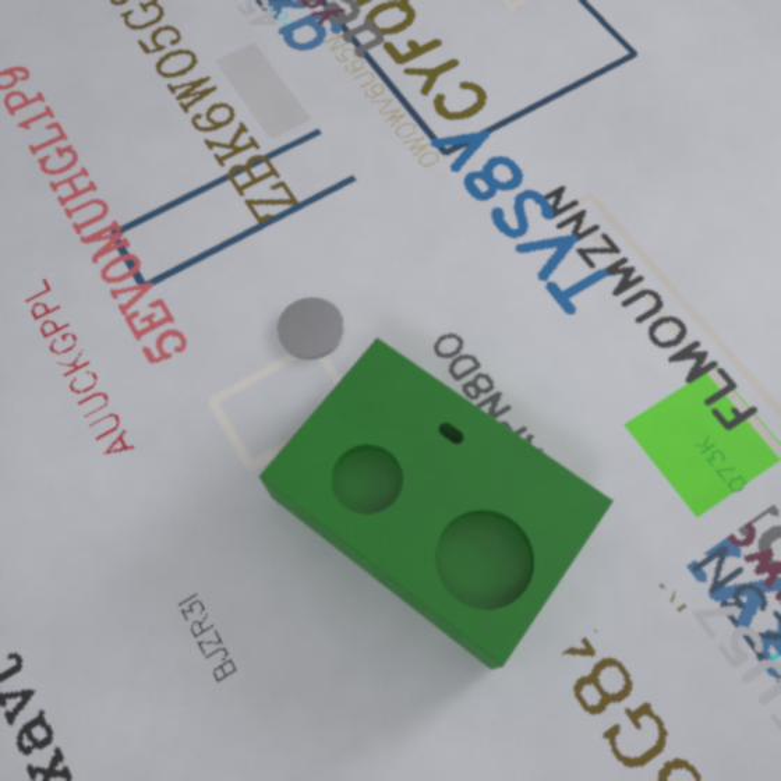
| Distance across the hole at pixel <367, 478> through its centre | 0.020 m |
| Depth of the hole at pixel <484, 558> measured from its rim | 0.006 m |
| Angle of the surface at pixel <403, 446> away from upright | 90 degrees |
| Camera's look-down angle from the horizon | 68 degrees |
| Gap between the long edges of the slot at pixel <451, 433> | 0.004 m |
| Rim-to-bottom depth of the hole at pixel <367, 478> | 0.006 m |
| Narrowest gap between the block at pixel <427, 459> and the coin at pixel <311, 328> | 0.016 m |
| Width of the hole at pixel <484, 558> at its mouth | 0.027 m |
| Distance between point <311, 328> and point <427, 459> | 0.070 m |
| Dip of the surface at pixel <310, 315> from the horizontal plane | 0 degrees |
